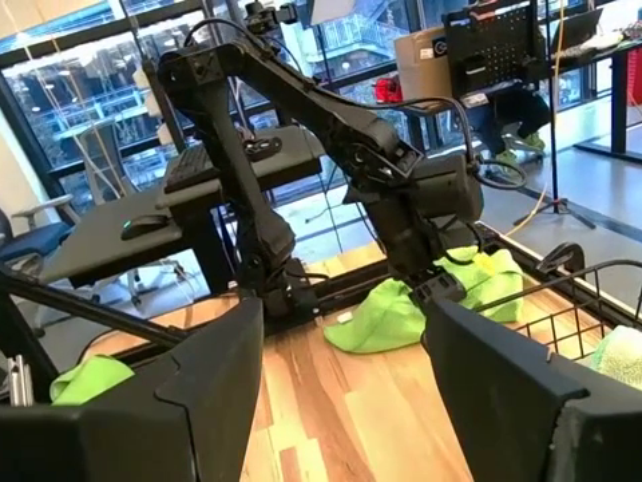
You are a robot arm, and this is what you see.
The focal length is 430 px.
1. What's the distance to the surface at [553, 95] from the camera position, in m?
Approx. 2.37 m.
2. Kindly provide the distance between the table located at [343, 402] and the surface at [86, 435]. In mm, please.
Approx. 507 mm.
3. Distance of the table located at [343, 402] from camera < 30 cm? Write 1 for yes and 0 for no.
0
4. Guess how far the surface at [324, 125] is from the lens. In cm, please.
Approx. 48 cm.
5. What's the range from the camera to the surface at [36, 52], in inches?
Approx. 118 in.
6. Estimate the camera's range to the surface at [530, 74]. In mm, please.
Approx. 2185 mm.
